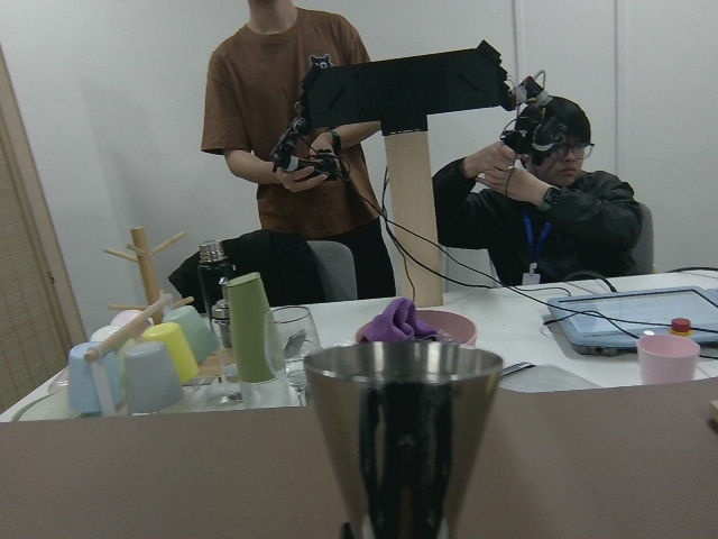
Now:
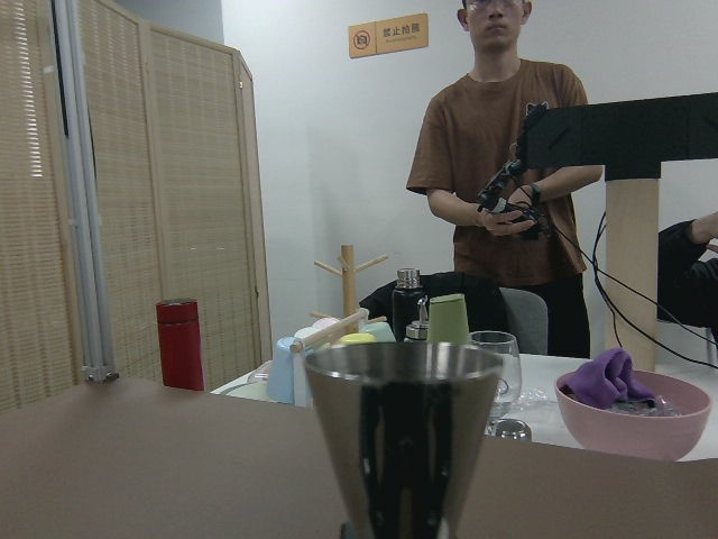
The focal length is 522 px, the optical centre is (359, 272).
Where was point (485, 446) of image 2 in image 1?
[291, 418]
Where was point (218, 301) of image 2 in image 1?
[3, 297]
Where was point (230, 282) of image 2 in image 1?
[14, 272]
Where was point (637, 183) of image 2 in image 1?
[409, 137]
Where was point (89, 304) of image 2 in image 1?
out of view
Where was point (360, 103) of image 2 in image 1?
[138, 51]
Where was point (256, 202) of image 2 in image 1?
[29, 176]
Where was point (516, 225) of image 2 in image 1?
[311, 180]
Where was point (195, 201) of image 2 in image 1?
out of view
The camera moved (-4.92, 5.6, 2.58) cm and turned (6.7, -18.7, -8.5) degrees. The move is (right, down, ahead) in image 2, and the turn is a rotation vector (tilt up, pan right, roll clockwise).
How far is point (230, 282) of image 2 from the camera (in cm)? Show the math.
Same point in image 1: (14, 272)
Lens distortion: small
Corrected for the turn = (14, 272) rotated by (-6.7, 18.7, 8.5) degrees = (220, 297)
Parallax in y = 297 - 282 = 15 px
Pixels from centre = 297 - 272 = 25 px
Depth = (focal length * move down - pixels from centre * move ahead) / parallax = (522 * 5.6 - 25 * 2.58) / 15 = (2923.2 - 64.5) / 15 = 2858.7 / 15 = 190.6 cm
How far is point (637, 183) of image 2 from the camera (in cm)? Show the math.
Same point in image 1: (409, 137)
Lens distortion: small
Corrected for the turn = (409, 137) rotated by (-6.7, 18.7, 8.5) degrees = (606, 214)
Parallax in x = 606 - 637 = -31 px
Pixels from centre = 606 - 359 = 247 px
Depth = (focal length * move right - pixels from centre * move ahead) / parallax = (522 * (-4.92) - 247 * 2.58) / (-31) = (-2568.24 - 637.26) / (-31) = -3205.5 / (-31) = 103.4 cm
